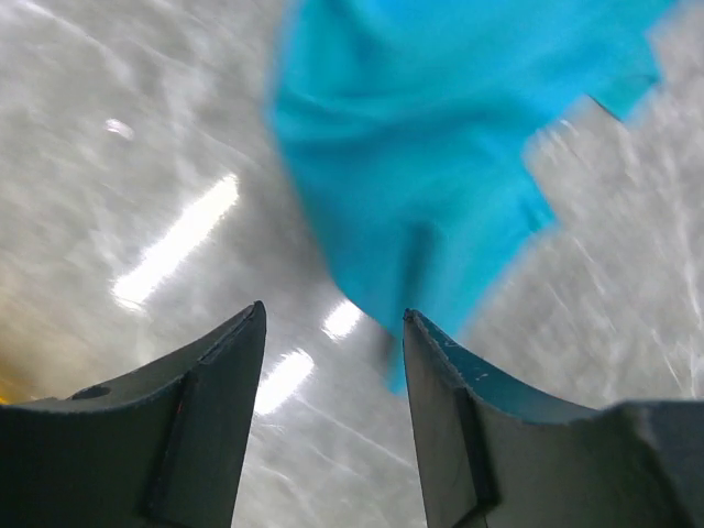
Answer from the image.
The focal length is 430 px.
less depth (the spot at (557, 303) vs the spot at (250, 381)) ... spot at (250, 381)
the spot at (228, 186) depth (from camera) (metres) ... 0.23
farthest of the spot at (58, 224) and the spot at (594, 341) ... spot at (594, 341)
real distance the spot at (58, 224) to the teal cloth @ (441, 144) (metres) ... 0.21
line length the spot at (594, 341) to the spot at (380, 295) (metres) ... 0.16
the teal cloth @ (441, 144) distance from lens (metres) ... 0.25
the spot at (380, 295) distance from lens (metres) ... 0.25
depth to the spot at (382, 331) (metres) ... 0.26
